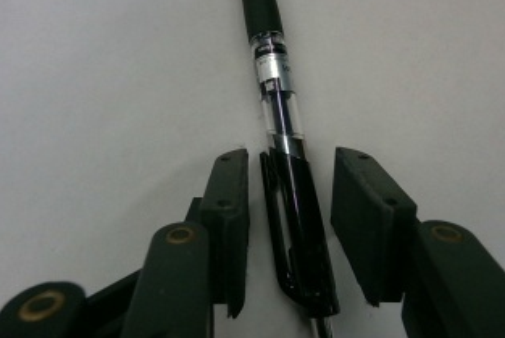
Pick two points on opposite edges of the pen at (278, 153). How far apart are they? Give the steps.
Real span: about 1.2 cm
Endpoints: (260, 157), (305, 149)
Apparent span = sqrt((305 - 260)^2 + (157 - 149)^2) = 46 px
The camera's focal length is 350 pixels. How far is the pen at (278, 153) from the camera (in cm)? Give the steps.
Distance from the camera = focal length * real span / apparent span = 350 * 1.2 / 46 = 9.1 cm
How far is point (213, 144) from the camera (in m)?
0.116
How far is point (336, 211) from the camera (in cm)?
9.2
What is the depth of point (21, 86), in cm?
12.0
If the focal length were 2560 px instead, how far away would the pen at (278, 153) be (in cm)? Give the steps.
Distance from the camera = focal length * real span / apparent span = 2560 * 1.2 / 46 = 66.8 cm
